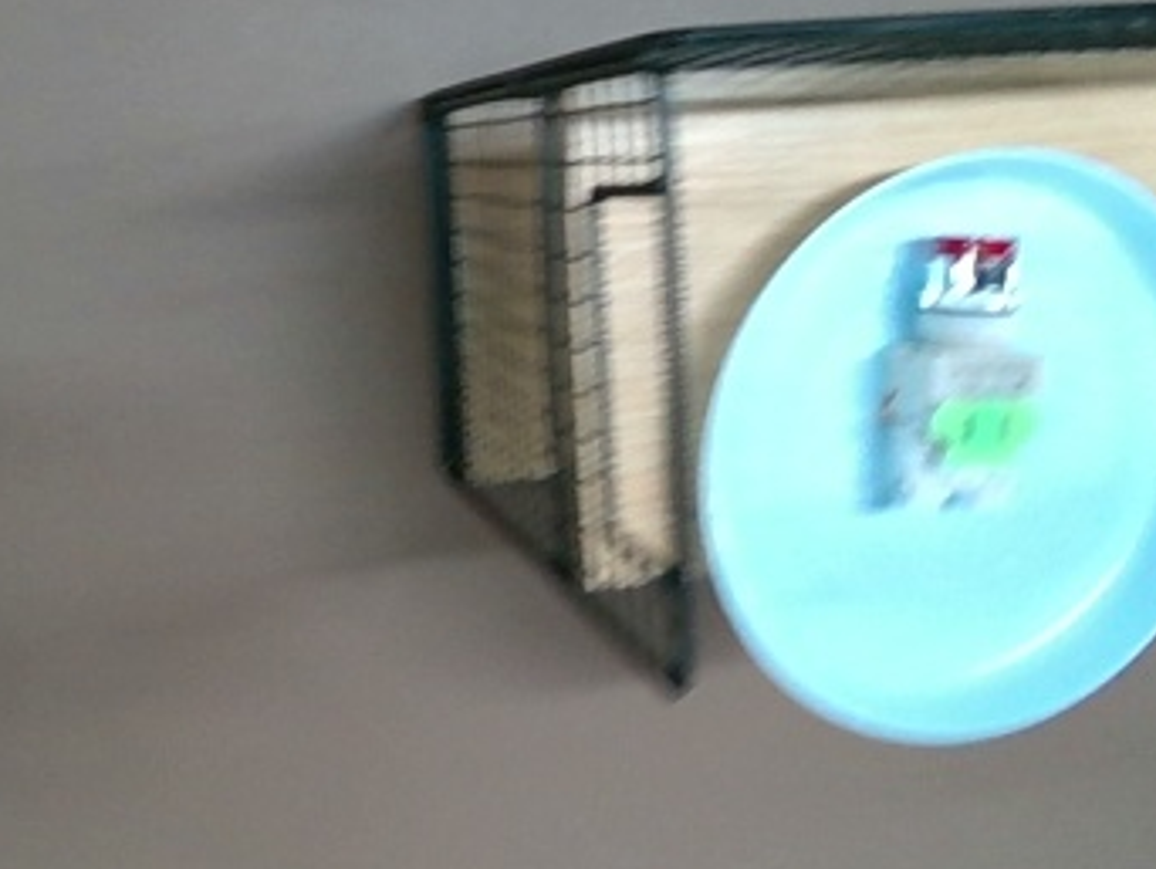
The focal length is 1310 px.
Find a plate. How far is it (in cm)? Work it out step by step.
Location: (910, 623)
Edge pixels: (802, 702), (1143, 190)
Span in pixels = sqrt((1143 - 802)**2 + (702 - 190)**2) = 615 px
Real span ~ 18.4 cm
Depth = focal length * real span / span in pixels = 1310 * 18.4 / 615 = 39.2 cm
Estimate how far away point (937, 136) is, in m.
0.39
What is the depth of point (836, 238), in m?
0.38
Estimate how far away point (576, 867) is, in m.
0.61
